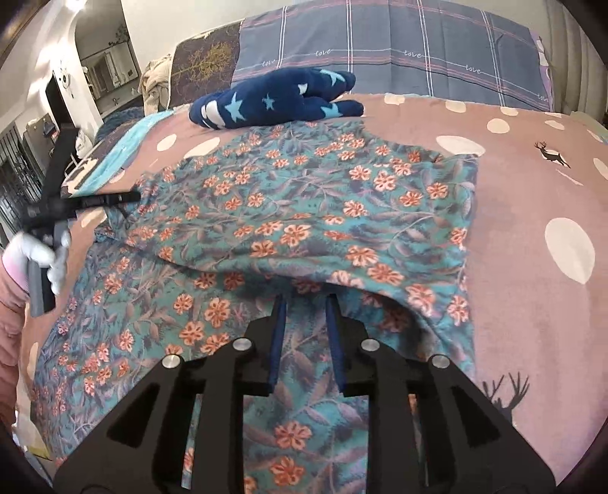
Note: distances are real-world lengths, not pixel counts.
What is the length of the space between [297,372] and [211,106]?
0.47 m

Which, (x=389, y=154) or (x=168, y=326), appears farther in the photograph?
(x=389, y=154)

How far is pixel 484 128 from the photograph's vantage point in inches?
15.81

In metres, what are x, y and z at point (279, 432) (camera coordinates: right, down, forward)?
(-0.013, 0.098, 0.090)

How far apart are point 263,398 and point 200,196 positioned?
0.706 ft

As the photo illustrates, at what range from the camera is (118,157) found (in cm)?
55.0

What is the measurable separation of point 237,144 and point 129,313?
26.2 cm

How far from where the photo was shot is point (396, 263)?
131mm

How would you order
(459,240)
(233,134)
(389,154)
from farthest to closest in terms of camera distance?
(233,134)
(389,154)
(459,240)

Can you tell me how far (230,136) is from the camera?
36.5 cm

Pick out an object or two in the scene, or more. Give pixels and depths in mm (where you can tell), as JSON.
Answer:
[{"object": "navy star-patterned plush garment", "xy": [273, 100], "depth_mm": 297}, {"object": "plaid pillow", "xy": [399, 41]}, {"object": "pink dotted bedspread", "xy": [532, 289]}]

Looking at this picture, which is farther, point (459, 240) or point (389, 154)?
point (389, 154)

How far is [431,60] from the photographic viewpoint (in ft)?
1.89

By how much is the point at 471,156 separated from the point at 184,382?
26.8 centimetres

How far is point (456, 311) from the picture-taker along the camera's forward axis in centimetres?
10.5

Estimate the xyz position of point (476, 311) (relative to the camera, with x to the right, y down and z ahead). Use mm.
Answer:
(103, 42, 108)

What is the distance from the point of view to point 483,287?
116 mm

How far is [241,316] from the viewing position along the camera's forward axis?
14.2 centimetres
